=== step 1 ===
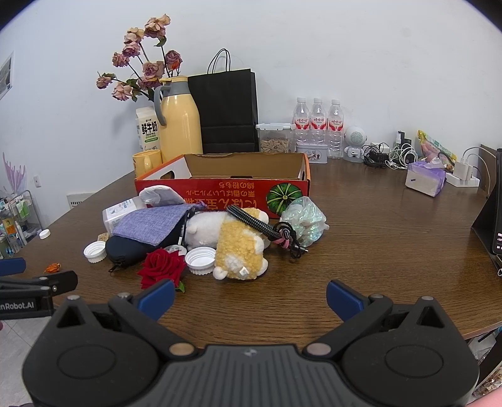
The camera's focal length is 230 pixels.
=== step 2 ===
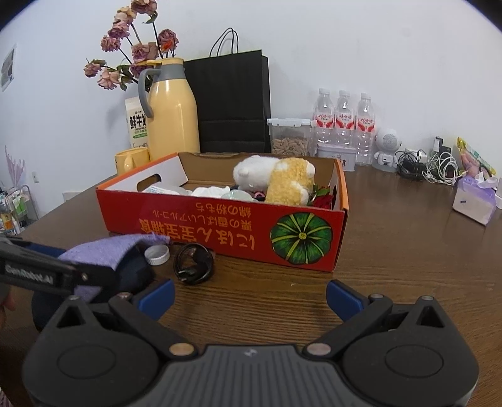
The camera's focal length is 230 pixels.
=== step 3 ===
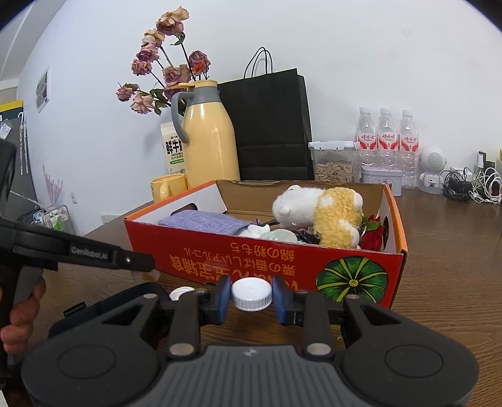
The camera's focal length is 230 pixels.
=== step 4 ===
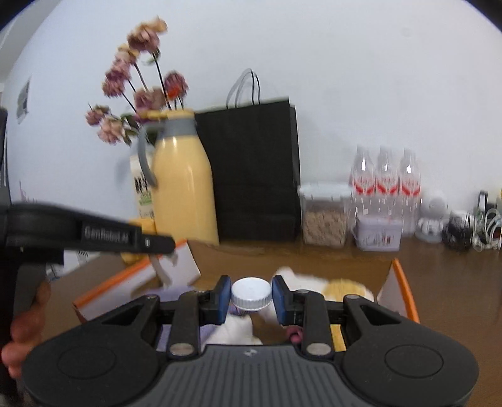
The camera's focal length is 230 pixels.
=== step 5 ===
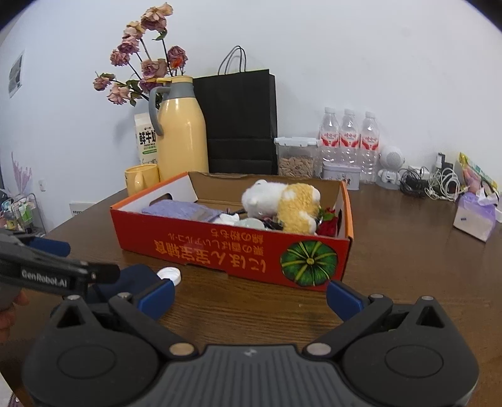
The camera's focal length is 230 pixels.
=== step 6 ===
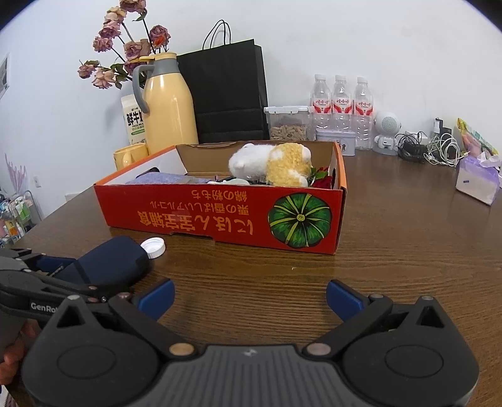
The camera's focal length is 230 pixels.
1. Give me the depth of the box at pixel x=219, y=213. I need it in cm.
about 23.6 centimeters
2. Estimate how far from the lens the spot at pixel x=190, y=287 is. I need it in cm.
about 20.5 centimeters
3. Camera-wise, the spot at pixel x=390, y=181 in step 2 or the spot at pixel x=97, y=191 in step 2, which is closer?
the spot at pixel x=97, y=191 in step 2
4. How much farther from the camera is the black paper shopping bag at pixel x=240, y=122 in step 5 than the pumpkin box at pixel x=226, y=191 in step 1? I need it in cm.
22.8 centimeters
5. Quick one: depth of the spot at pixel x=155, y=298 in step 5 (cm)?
about 10.6 centimeters
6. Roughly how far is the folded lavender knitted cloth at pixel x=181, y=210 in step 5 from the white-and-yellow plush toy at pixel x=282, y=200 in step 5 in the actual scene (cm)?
about 15.3 centimeters
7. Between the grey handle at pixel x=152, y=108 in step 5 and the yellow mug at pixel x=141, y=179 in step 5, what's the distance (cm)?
about 17.7 centimeters
